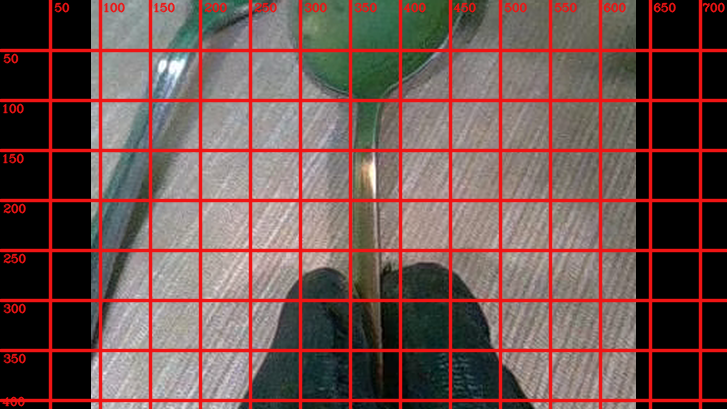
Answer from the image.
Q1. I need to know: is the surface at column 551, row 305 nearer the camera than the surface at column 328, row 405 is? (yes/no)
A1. no

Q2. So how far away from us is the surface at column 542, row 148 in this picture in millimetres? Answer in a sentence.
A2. From the viewpoint of this photo, the surface at column 542, row 148 is 119 millimetres away.

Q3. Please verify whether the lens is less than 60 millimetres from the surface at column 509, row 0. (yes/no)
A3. no

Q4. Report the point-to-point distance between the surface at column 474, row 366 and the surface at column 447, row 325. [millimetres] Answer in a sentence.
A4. The real-world distance between the surface at column 474, row 366 and the surface at column 447, row 325 is approximately 10 millimetres.

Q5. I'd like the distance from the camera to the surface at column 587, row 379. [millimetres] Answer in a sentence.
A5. In this image, the depth of the surface at column 587, row 379 is roughly 99 millimetres.

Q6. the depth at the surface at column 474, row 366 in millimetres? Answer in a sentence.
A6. From the viewpoint of this photo, the surface at column 474, row 366 is 67 millimetres away.

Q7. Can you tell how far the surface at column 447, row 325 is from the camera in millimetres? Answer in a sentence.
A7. In camera coordinates, the surface at column 447, row 325 has a depth of 77 millimetres.

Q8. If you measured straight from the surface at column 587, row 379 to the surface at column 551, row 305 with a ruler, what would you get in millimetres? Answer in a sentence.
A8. The Euclidean distance from the surface at column 587, row 379 to the surface at column 551, row 305 measures 14 millimetres.

